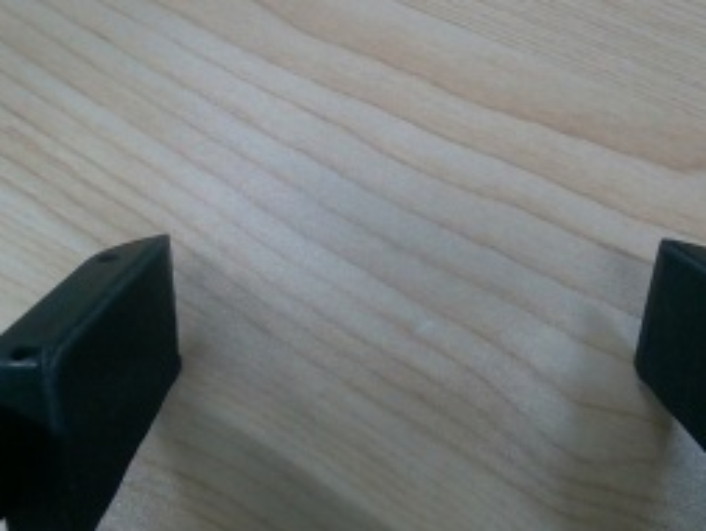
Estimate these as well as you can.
Query: Quick one: depth of the spot at pixel x=65, y=510?
Result: About 2.6 inches
Query: Distance of the spot at pixel x=207, y=501 from the lens?
Result: About 3.9 inches
Query: Could you estimate how far the spot at pixel x=389, y=20 is from the camera?
Result: About 5.6 inches
Query: Which lies at the greater depth: the spot at pixel x=9, y=521 or the spot at pixel x=651, y=456?
Result: The spot at pixel x=651, y=456
Query: distance camera the spot at pixel x=419, y=199
Result: About 4.8 inches
Query: How far do you reckon the spot at pixel x=615, y=88 is from the spot at pixel x=651, y=456?
Result: About 3.1 inches
Query: Could you estimate how far the spot at pixel x=615, y=88 is from the camera?
Result: About 5.2 inches
Query: How long would a straight line from the spot at pixel x=207, y=501 to the spot at pixel x=419, y=199 be?
Result: About 2.6 inches
